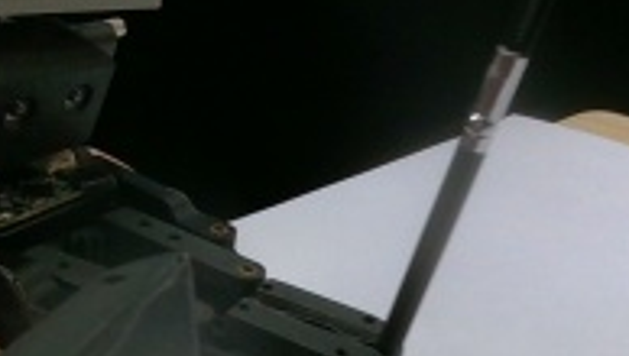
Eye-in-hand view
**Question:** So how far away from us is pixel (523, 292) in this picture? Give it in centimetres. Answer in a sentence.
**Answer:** In camera coordinates, pixel (523, 292) has a depth of 38.1 centimetres.

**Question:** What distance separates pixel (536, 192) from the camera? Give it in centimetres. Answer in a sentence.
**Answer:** Pixel (536, 192) sits 49.4 centimetres from the camera.

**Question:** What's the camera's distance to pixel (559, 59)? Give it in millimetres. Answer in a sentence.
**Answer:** Along the camera's viewing axis, pixel (559, 59) is 1212 millimetres out.

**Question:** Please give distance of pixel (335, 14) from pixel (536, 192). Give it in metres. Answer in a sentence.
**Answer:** The 3D distance between pixel (335, 14) and pixel (536, 192) comes to 0.653 metres.

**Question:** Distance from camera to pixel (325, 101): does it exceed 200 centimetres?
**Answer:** no

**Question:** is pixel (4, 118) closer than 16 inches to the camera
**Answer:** yes

